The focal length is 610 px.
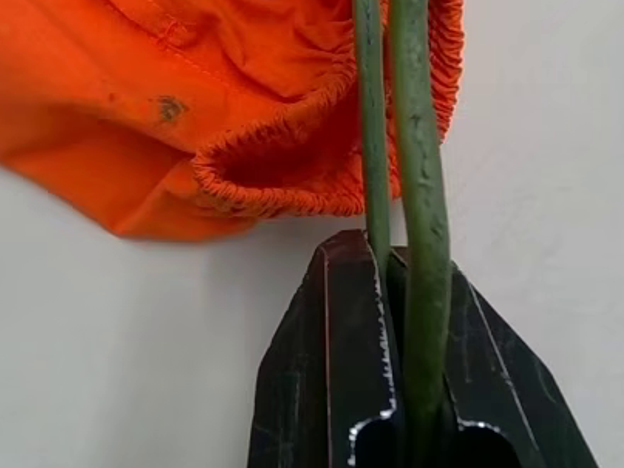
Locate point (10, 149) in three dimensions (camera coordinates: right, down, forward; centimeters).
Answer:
(-7.6, -2.2, 15.5)

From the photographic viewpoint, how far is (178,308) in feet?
0.533

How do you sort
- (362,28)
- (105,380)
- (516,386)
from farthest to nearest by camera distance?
1. (105,380)
2. (362,28)
3. (516,386)

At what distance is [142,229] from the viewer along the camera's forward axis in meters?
0.158

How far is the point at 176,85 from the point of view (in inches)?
6.02

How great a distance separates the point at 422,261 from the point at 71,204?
125mm

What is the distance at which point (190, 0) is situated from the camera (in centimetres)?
15.6

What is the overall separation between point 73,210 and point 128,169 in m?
0.022

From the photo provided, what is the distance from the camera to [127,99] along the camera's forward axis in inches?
5.79

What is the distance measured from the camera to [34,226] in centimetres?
16.2

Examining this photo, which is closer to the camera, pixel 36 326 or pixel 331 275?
pixel 331 275

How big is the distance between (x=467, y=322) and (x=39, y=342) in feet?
0.413

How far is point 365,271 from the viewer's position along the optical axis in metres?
0.074

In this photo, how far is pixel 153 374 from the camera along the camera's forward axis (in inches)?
6.24

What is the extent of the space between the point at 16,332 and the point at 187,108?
0.235 feet

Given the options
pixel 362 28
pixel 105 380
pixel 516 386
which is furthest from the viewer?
pixel 105 380

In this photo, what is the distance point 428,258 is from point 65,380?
12.4cm

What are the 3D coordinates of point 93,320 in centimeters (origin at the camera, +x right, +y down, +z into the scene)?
(-5.6, 2.2, 16.0)

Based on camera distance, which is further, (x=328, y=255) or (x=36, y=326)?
(x=36, y=326)

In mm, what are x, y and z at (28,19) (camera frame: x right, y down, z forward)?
(-69, -52, 148)

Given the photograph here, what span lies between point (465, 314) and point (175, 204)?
0.098 m

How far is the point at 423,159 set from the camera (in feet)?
0.206
